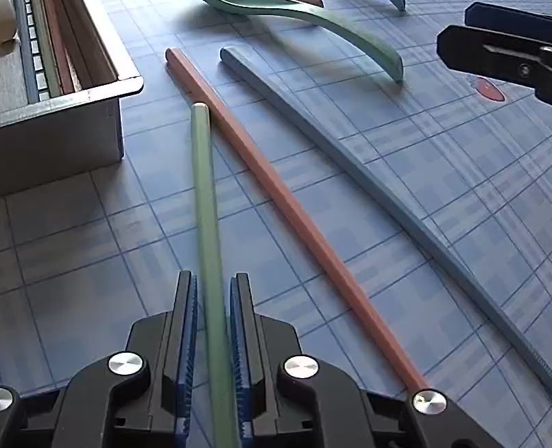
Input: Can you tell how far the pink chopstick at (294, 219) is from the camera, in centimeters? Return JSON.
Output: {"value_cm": 15.2}
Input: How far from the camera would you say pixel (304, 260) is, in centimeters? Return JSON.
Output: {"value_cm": 14.7}
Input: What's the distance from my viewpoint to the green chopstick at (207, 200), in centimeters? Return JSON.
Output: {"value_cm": 14.9}
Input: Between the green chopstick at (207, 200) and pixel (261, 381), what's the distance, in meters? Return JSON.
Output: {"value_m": 0.081}
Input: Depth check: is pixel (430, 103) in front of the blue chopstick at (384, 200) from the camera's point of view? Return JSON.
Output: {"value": false}
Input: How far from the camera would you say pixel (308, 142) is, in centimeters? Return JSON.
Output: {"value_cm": 18.0}
